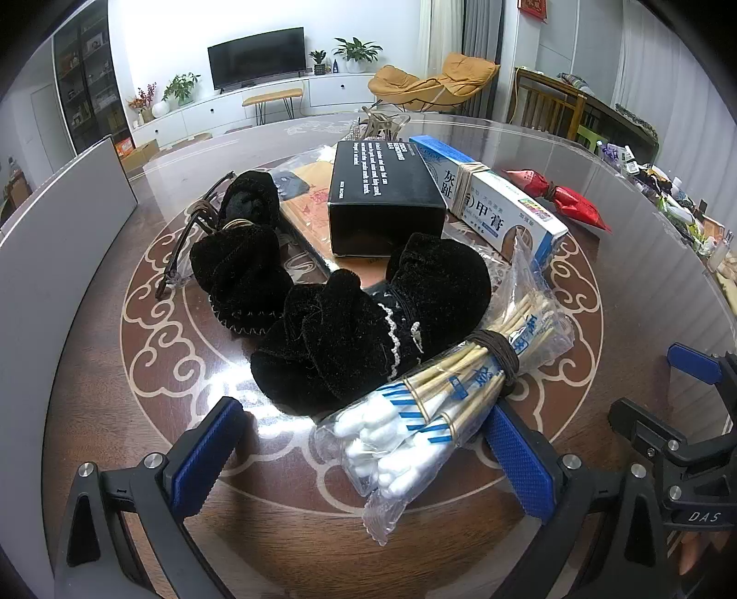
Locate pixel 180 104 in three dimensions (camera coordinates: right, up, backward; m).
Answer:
(-1.757, 2.055, -1.728)

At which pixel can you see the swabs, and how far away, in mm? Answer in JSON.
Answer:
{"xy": [415, 415], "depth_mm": 75}

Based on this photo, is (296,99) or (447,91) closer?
(447,91)

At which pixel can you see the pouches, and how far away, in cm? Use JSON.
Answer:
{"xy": [369, 332], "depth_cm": 8.5}

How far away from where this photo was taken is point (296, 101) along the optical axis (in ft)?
6.203

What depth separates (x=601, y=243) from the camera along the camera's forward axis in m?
0.174

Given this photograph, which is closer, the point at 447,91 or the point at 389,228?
the point at 389,228

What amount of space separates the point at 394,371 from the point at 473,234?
124 mm

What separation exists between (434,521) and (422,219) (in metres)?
0.122

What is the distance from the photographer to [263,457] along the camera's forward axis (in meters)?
0.092

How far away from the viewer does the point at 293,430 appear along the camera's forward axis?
3.90 inches

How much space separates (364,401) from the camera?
0.263 feet

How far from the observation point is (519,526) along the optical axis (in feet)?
0.238

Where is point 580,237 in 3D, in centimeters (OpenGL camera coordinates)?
(17.9, 6.5, -17.5)

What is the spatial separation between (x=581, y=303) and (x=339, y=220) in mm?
148

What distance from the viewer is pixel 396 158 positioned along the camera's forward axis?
144 millimetres

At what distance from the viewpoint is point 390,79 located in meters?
1.480

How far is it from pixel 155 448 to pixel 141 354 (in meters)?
0.054

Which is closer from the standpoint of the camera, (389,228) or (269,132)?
(389,228)
